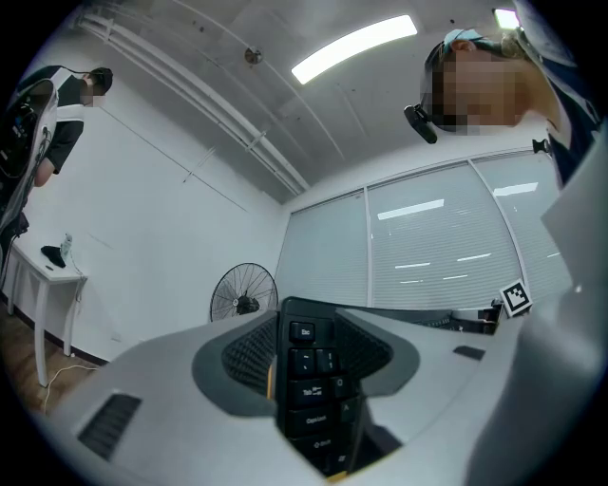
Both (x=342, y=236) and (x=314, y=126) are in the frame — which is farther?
(x=314, y=126)

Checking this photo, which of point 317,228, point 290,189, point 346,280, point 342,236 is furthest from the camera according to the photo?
point 290,189

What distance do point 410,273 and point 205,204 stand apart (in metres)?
1.878

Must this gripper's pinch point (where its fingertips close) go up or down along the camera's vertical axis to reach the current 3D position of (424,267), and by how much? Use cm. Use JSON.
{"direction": "down", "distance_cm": 9.5}

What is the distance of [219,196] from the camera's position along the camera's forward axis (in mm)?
1404

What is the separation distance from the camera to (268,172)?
2.020m

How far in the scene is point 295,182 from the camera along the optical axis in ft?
6.116

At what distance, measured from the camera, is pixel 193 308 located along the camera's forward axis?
3.337 feet

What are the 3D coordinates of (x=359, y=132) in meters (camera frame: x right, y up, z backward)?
(0.724, 1.479, -1.531)

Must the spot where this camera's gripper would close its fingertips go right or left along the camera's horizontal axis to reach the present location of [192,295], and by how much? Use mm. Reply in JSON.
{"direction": "left", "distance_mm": 999}

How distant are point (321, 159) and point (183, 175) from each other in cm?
185.7

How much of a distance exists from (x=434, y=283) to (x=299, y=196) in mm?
1794

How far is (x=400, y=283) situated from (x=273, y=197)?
6.098 feet

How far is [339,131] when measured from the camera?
1.575 metres

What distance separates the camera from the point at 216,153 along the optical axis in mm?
1407

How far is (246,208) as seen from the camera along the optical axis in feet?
5.390

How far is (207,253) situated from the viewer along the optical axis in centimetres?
122.0

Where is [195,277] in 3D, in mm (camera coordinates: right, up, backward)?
(-984, -298, -1094)

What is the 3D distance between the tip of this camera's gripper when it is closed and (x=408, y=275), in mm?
997

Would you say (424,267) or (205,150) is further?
(205,150)

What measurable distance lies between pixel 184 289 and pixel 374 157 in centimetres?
235.4

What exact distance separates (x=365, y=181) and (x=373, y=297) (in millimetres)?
1120

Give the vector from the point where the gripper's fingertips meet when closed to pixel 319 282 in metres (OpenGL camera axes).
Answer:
(0.126, -0.279, -1.121)

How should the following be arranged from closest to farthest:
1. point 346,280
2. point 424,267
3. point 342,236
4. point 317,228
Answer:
1. point 424,267
2. point 346,280
3. point 342,236
4. point 317,228

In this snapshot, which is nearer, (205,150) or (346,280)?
(346,280)

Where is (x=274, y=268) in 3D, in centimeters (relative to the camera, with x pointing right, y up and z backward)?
(-35.8, -27.8, -165.9)

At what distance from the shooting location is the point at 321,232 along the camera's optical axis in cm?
146.1
